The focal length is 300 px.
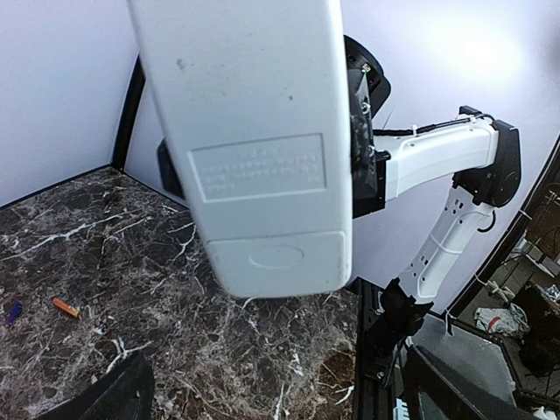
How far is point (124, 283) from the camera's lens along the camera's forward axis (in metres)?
0.427

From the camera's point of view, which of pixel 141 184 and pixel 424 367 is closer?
pixel 424 367

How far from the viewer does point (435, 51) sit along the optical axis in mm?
506

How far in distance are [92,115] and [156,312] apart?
493 mm

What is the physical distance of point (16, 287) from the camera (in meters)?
0.313

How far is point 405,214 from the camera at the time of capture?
655 mm

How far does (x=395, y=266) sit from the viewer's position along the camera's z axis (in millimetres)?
705

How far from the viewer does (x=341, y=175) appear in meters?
0.084

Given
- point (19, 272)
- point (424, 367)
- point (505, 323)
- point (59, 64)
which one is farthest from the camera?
point (505, 323)

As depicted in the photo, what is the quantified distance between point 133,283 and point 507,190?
57.2 cm

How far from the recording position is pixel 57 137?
0.521 meters

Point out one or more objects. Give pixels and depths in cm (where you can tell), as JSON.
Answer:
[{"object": "battery cover", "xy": [276, 255], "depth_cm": 10.2}, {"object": "dark blue battery", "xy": [12, 312]}]

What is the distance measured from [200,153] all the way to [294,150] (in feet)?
0.087

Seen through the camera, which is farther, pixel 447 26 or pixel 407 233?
pixel 407 233

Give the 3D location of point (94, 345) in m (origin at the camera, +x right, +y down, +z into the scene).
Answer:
(-0.231, 0.173, 0.315)

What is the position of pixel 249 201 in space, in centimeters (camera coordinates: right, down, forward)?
(-0.7, -0.3, 9.1)

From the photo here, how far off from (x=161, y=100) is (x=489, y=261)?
798 mm

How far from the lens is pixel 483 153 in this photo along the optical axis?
29.7 cm
